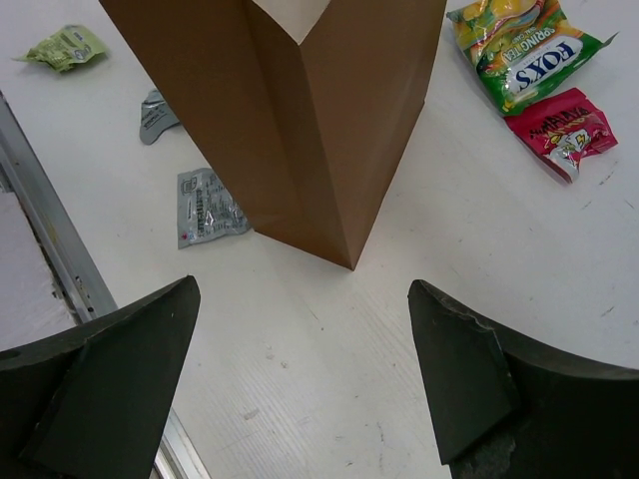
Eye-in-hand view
The TCP must translate sideways to align with the red packet, by 25.3 cm to the right.
The gripper's remaining advance to be level with the red packet is 26.0 cm.
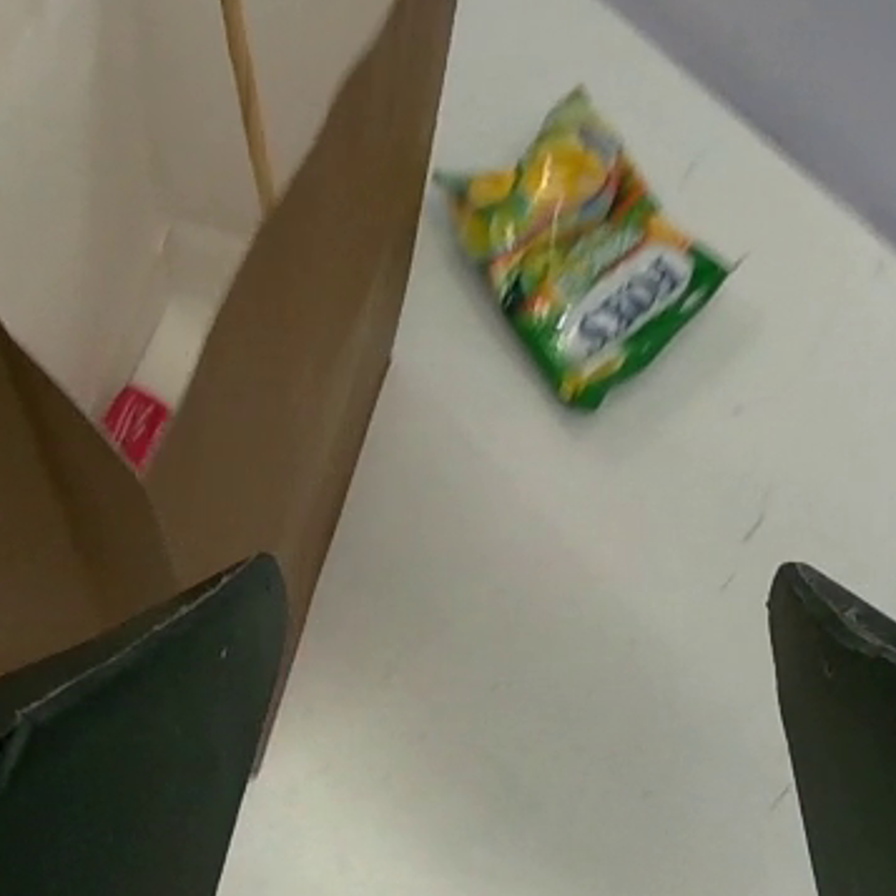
The TCP must translate sideways to align with the bag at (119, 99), by 14.8 cm to the left.
The gripper's remaining advance to be level with the bag is 22.5 cm.
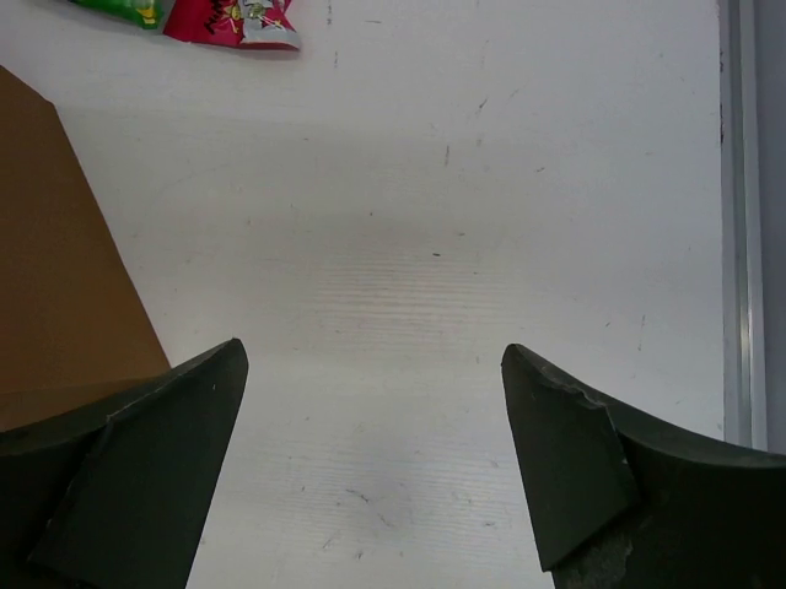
The TCP must translate sideways to align with the red packet, by 10.4 cm to the left.
The gripper's remaining advance to be level with the red packet is 26.9 cm.
